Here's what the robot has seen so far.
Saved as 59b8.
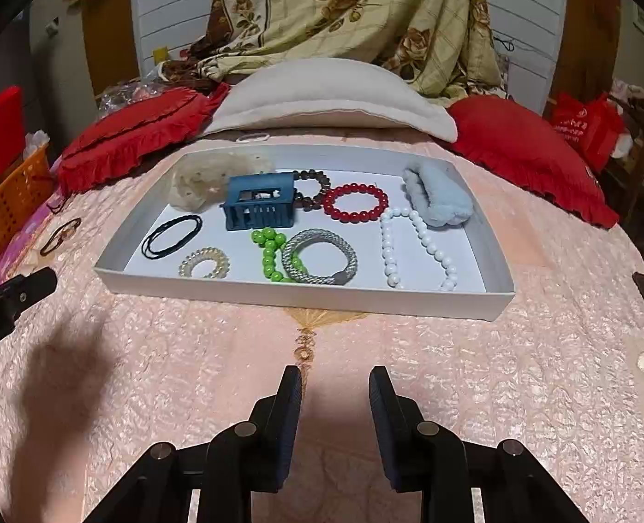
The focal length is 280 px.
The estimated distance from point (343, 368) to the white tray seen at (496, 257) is 15.4cm.
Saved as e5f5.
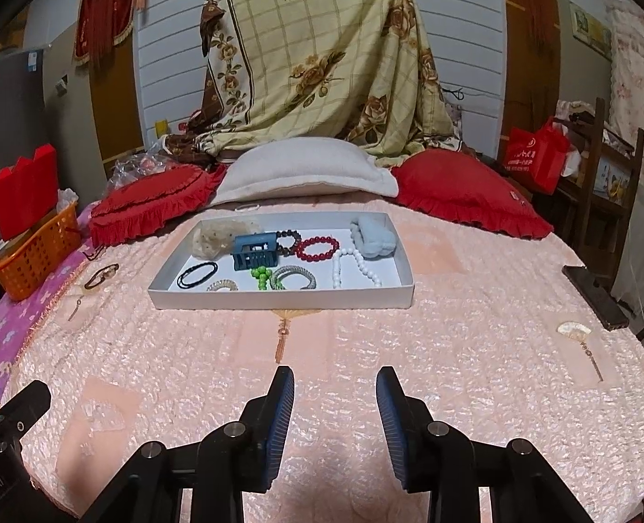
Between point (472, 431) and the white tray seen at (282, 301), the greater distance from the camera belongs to the white tray seen at (282, 301).
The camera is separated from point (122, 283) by 39.1cm.
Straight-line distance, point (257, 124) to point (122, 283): 85.3cm.
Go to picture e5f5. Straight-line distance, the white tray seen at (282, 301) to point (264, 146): 49.3cm.
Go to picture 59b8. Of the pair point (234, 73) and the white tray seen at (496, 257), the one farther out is point (234, 73).
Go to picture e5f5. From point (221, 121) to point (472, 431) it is 127.1cm.
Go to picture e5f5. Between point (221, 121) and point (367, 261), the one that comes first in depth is point (367, 261).
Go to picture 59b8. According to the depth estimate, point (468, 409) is 14.3cm from the camera.
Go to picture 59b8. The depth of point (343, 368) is 16.7cm.
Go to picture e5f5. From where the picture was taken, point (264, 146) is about 66.9cm away.
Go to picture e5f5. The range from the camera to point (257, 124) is 101.8cm.
